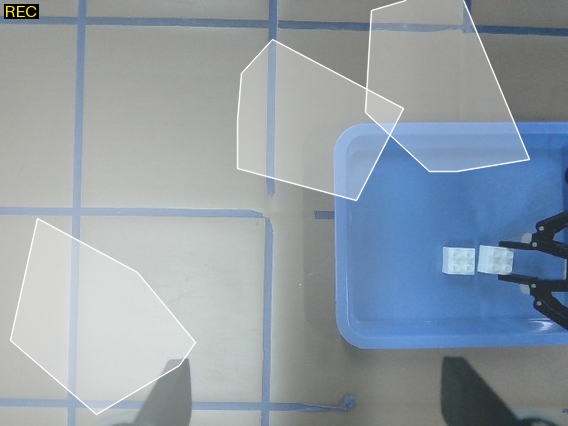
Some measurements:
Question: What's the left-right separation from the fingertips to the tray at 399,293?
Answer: right 12.9 centimeters

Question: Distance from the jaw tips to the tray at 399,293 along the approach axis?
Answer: 34.7 centimeters

